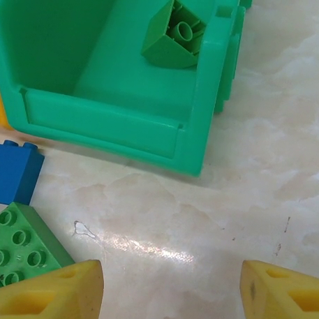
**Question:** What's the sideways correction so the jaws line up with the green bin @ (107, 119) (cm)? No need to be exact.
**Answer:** left 3

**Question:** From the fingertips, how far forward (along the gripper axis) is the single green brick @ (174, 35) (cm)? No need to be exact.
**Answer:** 13

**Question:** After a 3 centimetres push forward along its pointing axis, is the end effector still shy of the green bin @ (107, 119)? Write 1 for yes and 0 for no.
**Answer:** 1

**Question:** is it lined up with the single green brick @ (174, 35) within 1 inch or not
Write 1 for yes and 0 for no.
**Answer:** 0

